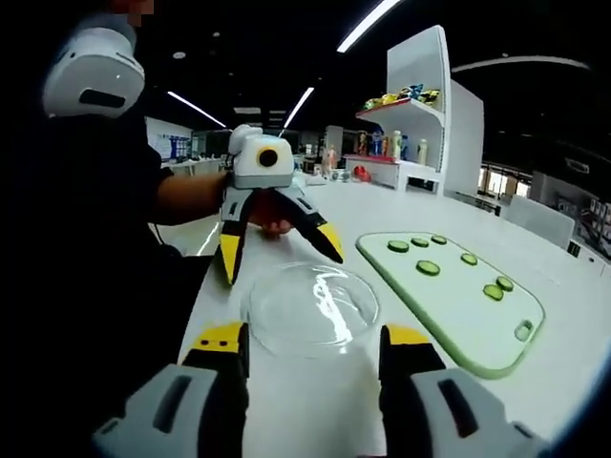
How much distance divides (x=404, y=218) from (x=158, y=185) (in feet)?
1.864

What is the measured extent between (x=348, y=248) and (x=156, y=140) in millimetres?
7052

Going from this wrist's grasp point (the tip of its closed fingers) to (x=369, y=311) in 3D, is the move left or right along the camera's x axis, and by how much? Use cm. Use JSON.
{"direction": "right", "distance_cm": 3.6}

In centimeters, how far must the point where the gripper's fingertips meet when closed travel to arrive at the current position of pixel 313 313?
3.9

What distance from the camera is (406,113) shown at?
1031mm

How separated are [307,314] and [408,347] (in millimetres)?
99

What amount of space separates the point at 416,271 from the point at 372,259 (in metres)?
0.060

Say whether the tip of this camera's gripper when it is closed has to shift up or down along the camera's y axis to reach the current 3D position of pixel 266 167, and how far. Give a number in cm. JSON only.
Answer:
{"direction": "up", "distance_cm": 13.2}

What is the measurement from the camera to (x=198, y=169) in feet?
17.963

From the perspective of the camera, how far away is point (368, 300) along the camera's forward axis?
0.593ft

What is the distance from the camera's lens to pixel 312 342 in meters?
0.131

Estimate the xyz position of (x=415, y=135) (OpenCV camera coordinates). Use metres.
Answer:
(0.679, -0.646, 1.156)

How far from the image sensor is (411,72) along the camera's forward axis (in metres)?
1.088

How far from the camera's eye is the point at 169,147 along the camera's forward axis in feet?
16.266

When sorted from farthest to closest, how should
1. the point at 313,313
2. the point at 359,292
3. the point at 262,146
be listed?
the point at 262,146
the point at 359,292
the point at 313,313

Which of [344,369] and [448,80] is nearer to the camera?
[344,369]

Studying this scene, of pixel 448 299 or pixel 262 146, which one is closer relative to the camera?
pixel 448 299

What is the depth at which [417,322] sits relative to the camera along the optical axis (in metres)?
0.151

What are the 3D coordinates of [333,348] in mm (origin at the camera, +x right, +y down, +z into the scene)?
(12, 85, 126)

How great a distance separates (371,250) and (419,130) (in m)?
1.257

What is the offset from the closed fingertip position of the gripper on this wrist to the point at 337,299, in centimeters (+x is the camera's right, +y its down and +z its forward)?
(0.8, 0.9, 5.3)

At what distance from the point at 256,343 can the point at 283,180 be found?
0.195 m

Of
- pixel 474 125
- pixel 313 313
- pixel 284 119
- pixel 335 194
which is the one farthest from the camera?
pixel 284 119

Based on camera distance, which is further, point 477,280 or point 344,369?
point 477,280

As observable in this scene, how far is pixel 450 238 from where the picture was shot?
1.195 ft

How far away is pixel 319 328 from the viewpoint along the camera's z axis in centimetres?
14.4

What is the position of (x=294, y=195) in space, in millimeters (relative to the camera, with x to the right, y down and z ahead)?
(-29, -46, 262)
